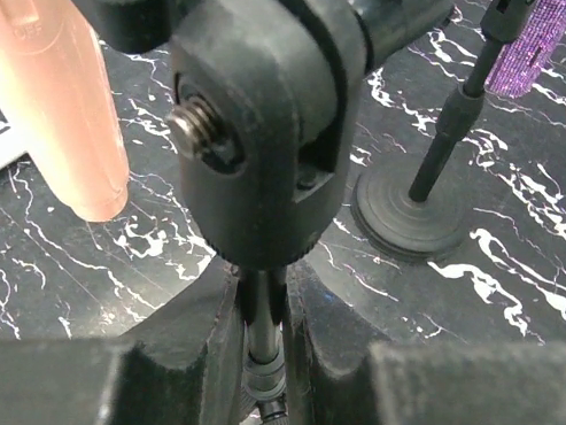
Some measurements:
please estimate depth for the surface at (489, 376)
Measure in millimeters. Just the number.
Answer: 33
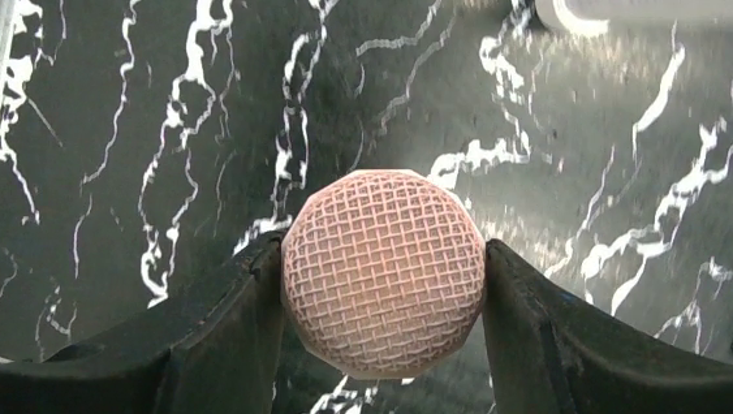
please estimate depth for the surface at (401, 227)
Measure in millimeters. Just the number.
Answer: 122
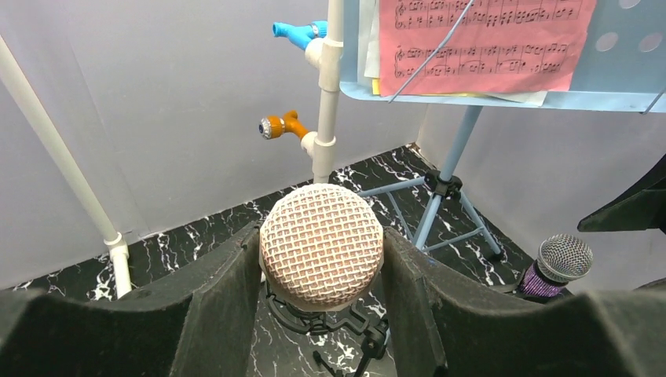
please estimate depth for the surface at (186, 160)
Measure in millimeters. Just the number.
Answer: 692
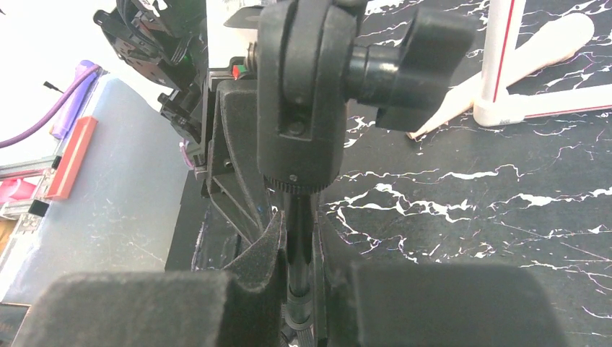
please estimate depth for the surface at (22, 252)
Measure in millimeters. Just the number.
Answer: 634
